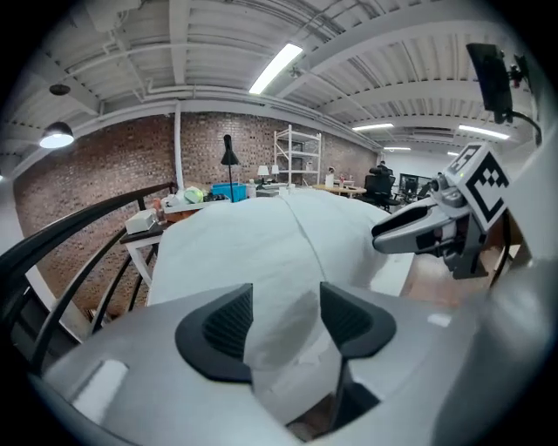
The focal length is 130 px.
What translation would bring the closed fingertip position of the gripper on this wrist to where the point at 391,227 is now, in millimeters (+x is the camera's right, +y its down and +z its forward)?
(165, -42, 64)

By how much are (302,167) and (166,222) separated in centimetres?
354.8

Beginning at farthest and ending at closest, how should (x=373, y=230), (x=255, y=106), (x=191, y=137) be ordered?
1. (x=255, y=106)
2. (x=191, y=137)
3. (x=373, y=230)

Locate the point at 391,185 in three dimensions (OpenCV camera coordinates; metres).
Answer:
(2.970, -0.971, 2.927)

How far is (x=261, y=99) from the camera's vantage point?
84.16 inches

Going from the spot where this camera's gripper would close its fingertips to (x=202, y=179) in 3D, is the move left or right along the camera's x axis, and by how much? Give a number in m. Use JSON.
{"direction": "left", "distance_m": 1.643}

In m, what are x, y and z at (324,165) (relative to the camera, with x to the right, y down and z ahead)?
(1.384, -1.831, 4.040)

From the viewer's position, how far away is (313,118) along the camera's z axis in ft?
10.033

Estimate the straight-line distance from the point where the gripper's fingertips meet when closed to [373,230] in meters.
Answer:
0.164

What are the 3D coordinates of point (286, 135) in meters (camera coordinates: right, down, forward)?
(0.087, -1.931, 2.681)

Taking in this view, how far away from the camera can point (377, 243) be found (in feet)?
0.516

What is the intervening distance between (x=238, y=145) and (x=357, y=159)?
4927 millimetres

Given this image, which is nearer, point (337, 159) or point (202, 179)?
point (202, 179)

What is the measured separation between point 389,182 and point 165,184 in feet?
15.830

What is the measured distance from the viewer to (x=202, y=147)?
2219mm

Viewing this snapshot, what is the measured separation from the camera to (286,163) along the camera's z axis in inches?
129.00

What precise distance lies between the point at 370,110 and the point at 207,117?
424.3 cm

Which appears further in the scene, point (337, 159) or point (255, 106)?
point (337, 159)

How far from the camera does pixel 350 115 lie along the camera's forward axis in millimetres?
3262

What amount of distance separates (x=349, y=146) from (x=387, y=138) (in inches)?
76.63

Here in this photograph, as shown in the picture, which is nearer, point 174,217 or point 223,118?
point 174,217

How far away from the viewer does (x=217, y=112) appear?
2123 millimetres

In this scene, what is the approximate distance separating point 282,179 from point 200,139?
2.083 metres

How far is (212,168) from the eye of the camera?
2442 mm

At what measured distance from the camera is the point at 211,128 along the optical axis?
2177mm

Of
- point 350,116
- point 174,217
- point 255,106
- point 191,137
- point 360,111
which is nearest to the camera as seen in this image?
point 174,217
